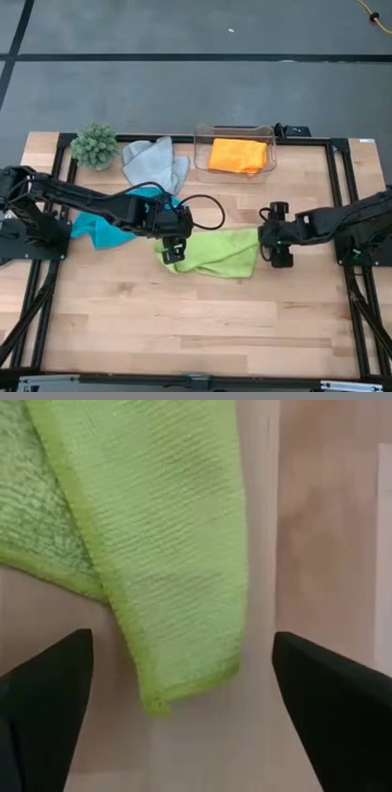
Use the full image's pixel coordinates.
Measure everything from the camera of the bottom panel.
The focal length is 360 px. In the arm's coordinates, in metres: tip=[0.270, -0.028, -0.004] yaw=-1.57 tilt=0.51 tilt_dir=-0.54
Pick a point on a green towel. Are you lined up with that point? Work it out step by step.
Green towel: at (170, 585)
Going straight down, the gripper lands at: (180, 656)
Gap right in the picture ≈ -0.004 m
Gap up in the picture ≈ 0.022 m
Picture right, in the arm's axes = (cos(yaw), sin(yaw)) = (cos(-1.57), sin(-1.57)) = (0.001, -1.000)
Picture up, in the arm's axes = (-sin(yaw), cos(yaw)) = (1.000, 0.001)
Move = gap right · picture right + gap up · picture up = -0.004 · (0.001, -1.000) + 0.022 · (1.000, 0.001) = (0.022, 0.004) m
New position = tip + move = (0.270, -0.028) + (0.022, 0.004) = (0.292, -0.024) m
Distance to move = √(0.022² + 0.004²) = 0.022 m
Lined up (within 0.02 m)? 0.022 ≥ 0.02, so no
